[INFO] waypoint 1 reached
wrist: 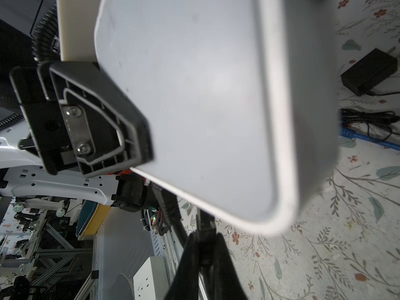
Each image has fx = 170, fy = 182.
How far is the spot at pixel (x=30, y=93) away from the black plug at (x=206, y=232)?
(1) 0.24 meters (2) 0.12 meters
(2) 0.12 meters
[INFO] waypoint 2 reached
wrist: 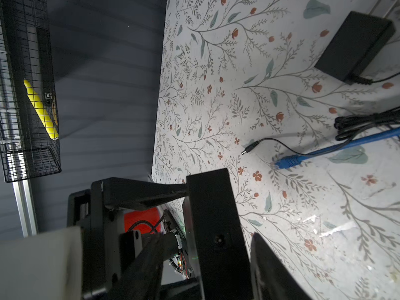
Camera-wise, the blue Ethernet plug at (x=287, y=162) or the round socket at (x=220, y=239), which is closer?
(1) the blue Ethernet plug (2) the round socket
(2) the round socket
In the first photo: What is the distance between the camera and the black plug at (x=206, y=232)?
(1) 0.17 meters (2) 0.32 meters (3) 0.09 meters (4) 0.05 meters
(3) 0.09 meters
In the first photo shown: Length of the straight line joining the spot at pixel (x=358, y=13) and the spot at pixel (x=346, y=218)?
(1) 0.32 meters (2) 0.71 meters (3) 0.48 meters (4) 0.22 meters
(1) 0.32 meters
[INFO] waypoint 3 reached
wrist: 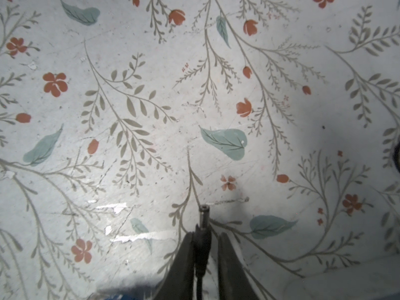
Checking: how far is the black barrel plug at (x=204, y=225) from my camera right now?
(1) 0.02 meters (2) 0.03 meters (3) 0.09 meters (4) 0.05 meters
(3) 0.09 meters
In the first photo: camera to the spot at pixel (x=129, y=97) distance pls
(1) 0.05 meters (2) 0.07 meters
(2) 0.07 meters
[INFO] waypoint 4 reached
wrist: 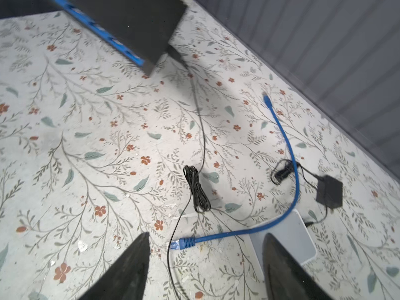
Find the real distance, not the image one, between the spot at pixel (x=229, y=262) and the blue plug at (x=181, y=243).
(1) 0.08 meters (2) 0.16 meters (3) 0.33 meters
(1) 0.08 meters
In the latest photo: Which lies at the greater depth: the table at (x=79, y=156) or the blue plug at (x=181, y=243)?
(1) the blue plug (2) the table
(2) the table
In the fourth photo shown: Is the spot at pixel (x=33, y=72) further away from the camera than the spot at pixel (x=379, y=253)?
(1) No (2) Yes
(2) Yes
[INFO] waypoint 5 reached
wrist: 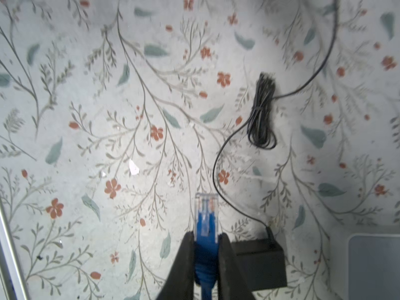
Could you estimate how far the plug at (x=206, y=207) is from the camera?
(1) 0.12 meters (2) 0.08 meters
(2) 0.08 meters
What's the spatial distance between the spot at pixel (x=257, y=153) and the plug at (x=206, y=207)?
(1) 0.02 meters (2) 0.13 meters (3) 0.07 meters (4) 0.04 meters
(2) 0.13 meters
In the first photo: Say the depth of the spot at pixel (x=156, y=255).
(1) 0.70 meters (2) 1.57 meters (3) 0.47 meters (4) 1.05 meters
(3) 0.47 meters
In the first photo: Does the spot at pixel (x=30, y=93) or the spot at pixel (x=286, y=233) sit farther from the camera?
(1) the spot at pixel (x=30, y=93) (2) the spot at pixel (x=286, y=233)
(2) the spot at pixel (x=286, y=233)
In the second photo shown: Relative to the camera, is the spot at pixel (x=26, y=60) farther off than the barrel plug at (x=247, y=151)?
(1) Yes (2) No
(1) Yes
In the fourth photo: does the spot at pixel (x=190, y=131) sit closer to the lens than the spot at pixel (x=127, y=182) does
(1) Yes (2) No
(2) No
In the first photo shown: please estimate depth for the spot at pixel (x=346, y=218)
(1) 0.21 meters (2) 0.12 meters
(1) 0.21 meters
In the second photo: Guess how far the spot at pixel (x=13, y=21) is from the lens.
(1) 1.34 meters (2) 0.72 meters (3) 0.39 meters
(3) 0.39 meters
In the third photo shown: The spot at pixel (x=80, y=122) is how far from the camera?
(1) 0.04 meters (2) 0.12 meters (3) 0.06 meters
(2) 0.12 meters
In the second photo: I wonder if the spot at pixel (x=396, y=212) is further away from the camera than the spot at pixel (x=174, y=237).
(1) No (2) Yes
(1) No
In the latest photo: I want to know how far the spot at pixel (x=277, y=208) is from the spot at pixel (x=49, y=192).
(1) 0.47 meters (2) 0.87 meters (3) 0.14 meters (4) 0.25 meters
(4) 0.25 meters
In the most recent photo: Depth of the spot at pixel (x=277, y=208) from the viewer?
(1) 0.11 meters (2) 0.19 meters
(2) 0.19 meters
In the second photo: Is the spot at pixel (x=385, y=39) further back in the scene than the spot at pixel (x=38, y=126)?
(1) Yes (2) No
(2) No
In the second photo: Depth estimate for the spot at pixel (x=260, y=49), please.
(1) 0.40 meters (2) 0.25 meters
(2) 0.25 meters
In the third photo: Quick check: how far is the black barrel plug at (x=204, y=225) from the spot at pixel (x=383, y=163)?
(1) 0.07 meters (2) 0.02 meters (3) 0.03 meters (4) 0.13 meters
(4) 0.13 meters
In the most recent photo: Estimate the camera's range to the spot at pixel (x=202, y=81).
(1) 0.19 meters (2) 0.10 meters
(1) 0.19 meters
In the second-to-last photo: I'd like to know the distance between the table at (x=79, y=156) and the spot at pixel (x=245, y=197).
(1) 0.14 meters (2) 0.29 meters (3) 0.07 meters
(2) 0.29 meters
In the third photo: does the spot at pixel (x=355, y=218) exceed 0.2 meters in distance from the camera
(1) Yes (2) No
(2) No
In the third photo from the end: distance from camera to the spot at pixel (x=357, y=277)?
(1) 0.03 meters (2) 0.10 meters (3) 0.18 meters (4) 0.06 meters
(2) 0.10 meters
